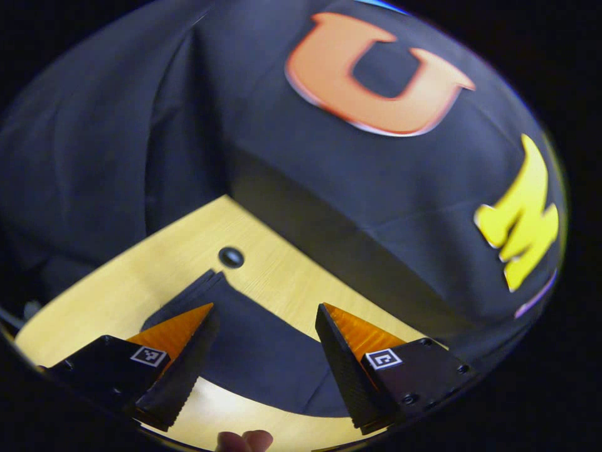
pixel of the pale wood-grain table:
(288,282)
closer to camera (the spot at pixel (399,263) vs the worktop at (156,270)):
the worktop at (156,270)
